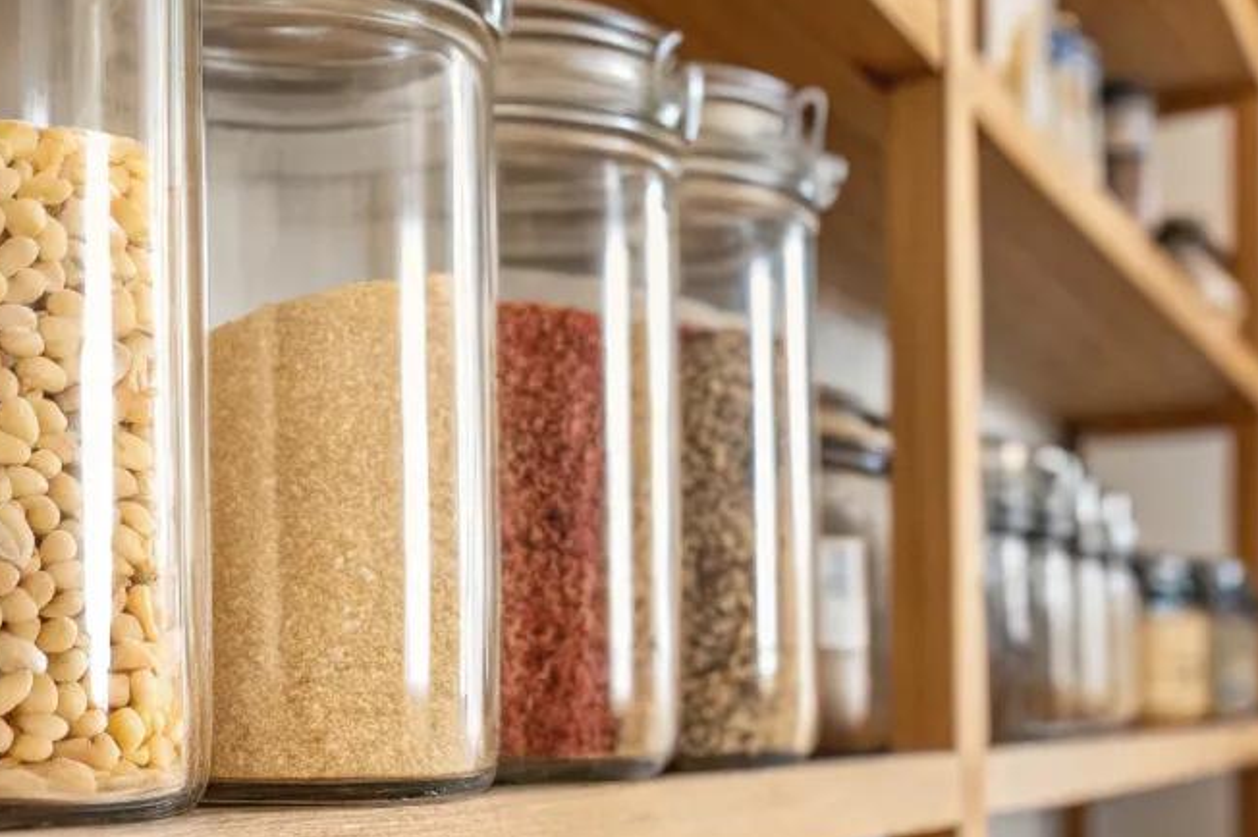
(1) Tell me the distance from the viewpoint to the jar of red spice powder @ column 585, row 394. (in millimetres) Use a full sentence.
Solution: The distance from the camera to the jar of red spice powder @ column 585, row 394 is 845 millimetres.
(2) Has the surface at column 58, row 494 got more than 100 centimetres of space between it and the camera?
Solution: No.
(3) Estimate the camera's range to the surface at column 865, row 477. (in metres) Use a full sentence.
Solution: The distance from the camera to the surface at column 865, row 477 is 1.135 metres.
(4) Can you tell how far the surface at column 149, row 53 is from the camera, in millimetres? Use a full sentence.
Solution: The depth of the surface at column 149, row 53 is 673 millimetres.
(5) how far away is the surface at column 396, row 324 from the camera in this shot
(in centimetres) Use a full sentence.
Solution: The surface at column 396, row 324 appears at a camera distance of 74.5 centimetres.
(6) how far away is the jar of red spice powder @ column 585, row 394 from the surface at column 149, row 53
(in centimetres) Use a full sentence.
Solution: The vector from the surface at column 149, row 53 to the jar of red spice powder @ column 585, row 394 has a length of 21.0 centimetres.
